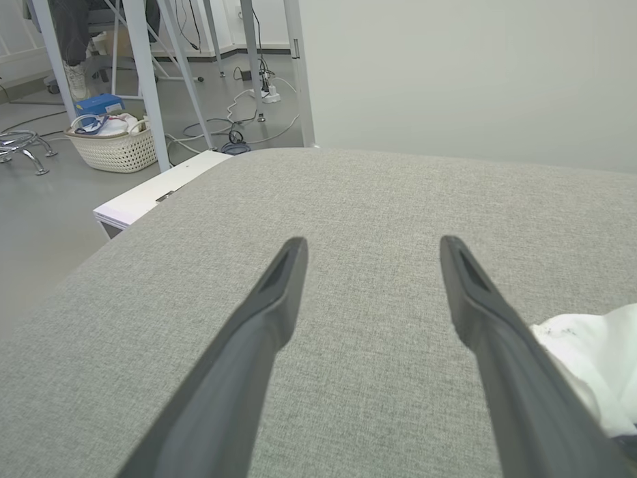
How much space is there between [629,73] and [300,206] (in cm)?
55.9

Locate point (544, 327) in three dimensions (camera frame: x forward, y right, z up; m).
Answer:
(0.189, 0.138, -0.054)

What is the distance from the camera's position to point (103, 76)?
2352mm

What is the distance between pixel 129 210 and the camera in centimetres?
75.1

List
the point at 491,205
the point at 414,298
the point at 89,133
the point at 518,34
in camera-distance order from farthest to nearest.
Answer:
the point at 89,133
the point at 518,34
the point at 491,205
the point at 414,298

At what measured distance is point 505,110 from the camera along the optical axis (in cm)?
54.7

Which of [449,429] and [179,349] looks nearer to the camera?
[449,429]

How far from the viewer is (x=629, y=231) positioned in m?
0.246

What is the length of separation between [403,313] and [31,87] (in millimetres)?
3203

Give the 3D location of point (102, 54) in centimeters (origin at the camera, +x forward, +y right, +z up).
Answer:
(223.9, -140.1, 120.6)

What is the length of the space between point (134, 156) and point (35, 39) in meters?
2.024

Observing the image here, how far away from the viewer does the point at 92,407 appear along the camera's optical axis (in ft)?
0.683

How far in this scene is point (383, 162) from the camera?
0.405 m

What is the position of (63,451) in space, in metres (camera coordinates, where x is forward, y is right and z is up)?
(0.193, -0.137, -0.114)

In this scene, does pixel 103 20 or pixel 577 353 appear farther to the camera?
pixel 103 20

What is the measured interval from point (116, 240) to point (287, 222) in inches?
7.32

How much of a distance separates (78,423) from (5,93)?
3033 mm

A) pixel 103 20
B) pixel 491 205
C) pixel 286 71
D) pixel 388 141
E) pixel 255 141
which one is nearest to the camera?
pixel 491 205

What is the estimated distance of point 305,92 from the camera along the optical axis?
67.7 centimetres

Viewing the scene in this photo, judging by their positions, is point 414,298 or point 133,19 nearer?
point 414,298

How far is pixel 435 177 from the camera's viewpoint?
35.2cm

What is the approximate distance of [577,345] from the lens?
172 mm

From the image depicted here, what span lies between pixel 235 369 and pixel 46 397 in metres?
0.223
